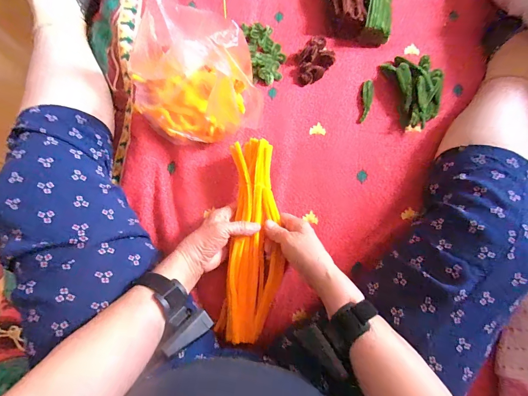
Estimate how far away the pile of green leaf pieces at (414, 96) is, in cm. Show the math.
Endpoints: (421, 57), (421, 130)
Real size: about 12.2 cm
Size in pixels = 130 - 57 = 73 px
Focal length: about 300 px
Depth = focal length * real size / size in pixels = 300 * 12.2 / 73 = 50.1 cm
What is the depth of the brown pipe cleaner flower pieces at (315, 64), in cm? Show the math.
Endpoints: (330, 50), (299, 85)
Real size: about 8.2 cm
Size in pixels = sqrt((330 - 299)^2 + (85 - 50)^2) = 47 px
Depth = focal length * real size / size in pixels = 300 * 8.2 / 47 = 52.3 cm
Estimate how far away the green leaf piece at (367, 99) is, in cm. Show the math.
Endpoints: (366, 80), (363, 121)
Real size: about 7.0 cm
Size in pixels = sqrt((366 - 363)^2 + (121 - 80)^2) = 41 px
Depth = focal length * real size / size in pixels = 300 * 7.0 / 41 = 51.2 cm
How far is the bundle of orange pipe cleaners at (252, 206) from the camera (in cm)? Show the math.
Endpoints: (264, 138), (246, 343)
Real size: about 30.7 cm
Size in pixels = sqrt((264 - 246)^2 + (343 - 138)^2) = 206 px
Depth = focal length * real size / size in pixels = 300 * 30.7 / 206 = 44.7 cm
